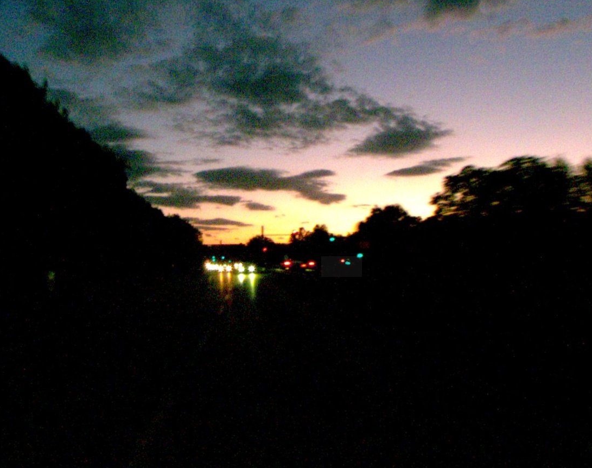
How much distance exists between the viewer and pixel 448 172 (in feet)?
213

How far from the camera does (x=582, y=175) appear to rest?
5633 cm

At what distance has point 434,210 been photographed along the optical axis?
63.9m

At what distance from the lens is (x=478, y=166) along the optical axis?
62.8 meters

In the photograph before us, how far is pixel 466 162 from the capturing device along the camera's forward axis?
65.5m

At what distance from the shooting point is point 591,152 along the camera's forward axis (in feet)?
182

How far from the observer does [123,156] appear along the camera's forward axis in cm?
6079

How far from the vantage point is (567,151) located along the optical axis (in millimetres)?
59830

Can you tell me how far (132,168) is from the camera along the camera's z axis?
61054mm
